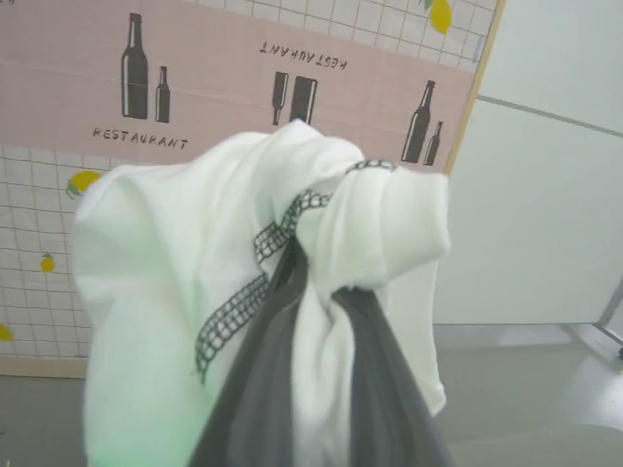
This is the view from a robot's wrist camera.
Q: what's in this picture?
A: A dark gripper is holding up a bunched white cloth with dark stitching, in front of a pink and grid-patterned backdrop with bottle and lemon drawings.
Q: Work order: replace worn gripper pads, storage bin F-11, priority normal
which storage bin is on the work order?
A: The work order lists storage bin F-11.
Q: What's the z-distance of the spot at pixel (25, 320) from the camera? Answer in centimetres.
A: Looks like 73.4 centimetres.
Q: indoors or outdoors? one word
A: Indoors
